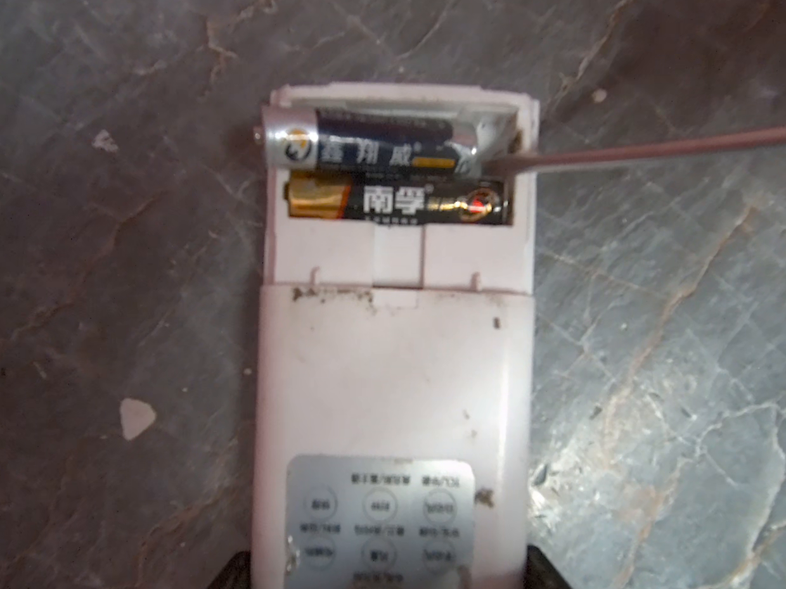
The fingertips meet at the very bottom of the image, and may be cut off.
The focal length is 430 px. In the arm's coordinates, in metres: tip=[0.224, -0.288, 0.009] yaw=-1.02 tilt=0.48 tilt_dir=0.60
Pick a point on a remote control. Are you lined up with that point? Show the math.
Remote control: at (392, 374)
Where the gripper would land: (382, 577)
Error right in the image ~ 0.002 m
Error up in the image ~ 0.042 m
Image right, in the arm's axes = (cos(yaw), sin(yaw)) = (cos(-1.02), sin(-1.02)) = (0.523, -0.852)
Image up, in the arm's axes = (-sin(yaw), cos(yaw)) = (0.852, 0.523)
Move = error right * image right + error up * image up = 0.002 * (0.523, -0.852) + 0.042 * (0.852, 0.523) = (0.037, 0.020) m
Goal = tip + move = (0.224, -0.288) + (0.037, 0.020) = (0.261, -0.268) m
Distance to move = sqrt(0.037**2 + 0.020**2) = 0.042 m
Lined up (within 0.02 m)? 0.042 >= 0.02, so no
